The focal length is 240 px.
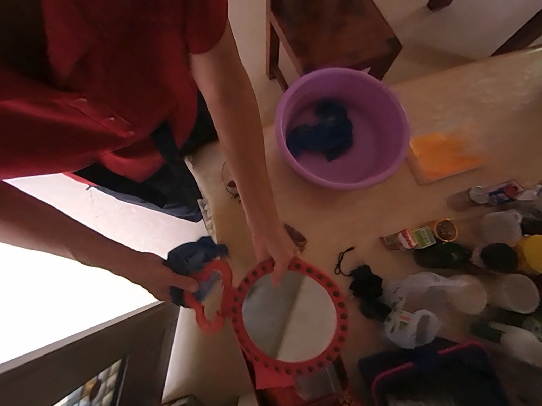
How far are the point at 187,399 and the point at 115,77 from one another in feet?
4.21

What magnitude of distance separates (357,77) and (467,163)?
39.5cm

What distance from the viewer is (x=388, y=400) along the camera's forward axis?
1.608ft

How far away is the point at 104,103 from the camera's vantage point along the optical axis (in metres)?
0.23

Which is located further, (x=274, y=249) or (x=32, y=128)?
(x=274, y=249)

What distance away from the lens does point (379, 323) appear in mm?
589

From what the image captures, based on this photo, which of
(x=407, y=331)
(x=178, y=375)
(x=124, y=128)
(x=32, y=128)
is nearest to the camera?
(x=32, y=128)

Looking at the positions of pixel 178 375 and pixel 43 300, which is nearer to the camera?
pixel 178 375

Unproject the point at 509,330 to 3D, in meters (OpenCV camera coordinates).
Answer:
(0.511, 0.273, 0.523)

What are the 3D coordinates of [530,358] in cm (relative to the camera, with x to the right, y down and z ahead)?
(51.2, 30.8, 48.2)

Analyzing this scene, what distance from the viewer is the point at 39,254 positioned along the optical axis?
1.90m

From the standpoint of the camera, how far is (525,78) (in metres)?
0.81

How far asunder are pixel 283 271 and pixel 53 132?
33.0cm

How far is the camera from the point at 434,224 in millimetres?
640

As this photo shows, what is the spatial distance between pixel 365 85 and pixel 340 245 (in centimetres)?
43.0

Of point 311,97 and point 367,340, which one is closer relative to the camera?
point 367,340

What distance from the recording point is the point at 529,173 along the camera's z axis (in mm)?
739

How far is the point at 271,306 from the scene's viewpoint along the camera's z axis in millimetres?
1091

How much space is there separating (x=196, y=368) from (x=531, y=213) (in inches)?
52.85

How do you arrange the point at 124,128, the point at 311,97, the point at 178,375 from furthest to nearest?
the point at 178,375, the point at 311,97, the point at 124,128

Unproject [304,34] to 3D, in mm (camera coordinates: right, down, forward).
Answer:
(150, -747, 1079)

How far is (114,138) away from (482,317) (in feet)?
2.84

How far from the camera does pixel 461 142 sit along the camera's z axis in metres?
0.70
